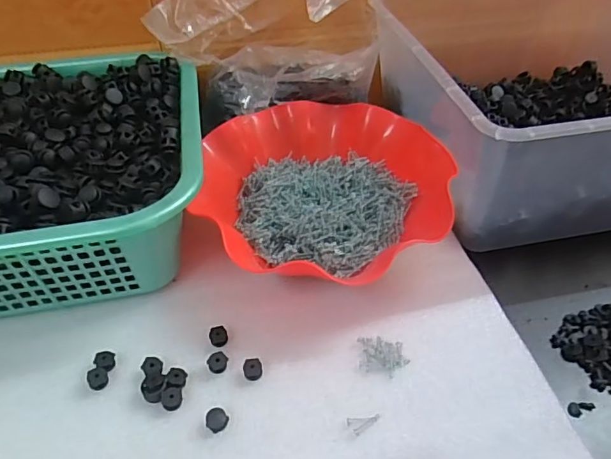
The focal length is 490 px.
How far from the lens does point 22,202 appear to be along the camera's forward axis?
0.36 metres

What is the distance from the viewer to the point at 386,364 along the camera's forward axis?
34.8 centimetres

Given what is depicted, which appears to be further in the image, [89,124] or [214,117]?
[214,117]

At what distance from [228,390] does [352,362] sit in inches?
3.50

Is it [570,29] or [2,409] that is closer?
[2,409]

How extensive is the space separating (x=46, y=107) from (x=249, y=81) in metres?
0.19

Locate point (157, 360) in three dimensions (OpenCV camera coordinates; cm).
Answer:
(-10.5, 9.3, 34.7)

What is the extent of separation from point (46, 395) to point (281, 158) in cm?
28.8

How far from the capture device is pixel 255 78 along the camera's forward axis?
451 millimetres

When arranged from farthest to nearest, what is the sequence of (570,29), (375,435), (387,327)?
(570,29)
(387,327)
(375,435)

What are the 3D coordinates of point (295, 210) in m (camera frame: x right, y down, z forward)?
(-0.009, -0.016, 0.428)

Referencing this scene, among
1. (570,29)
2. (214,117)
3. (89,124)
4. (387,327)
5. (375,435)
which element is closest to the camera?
(375,435)

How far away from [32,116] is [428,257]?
377mm

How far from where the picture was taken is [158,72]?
0.49 metres

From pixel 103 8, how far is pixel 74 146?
0.17 meters

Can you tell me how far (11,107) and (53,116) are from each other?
0.138 feet

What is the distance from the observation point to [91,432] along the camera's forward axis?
0.32m

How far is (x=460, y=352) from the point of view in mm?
352

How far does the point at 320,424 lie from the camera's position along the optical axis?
32.0 cm

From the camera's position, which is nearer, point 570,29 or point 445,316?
point 445,316

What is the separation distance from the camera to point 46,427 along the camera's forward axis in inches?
12.71

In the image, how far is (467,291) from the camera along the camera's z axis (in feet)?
1.30

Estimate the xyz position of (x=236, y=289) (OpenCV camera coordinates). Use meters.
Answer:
(-0.056, 0.049, 0.396)
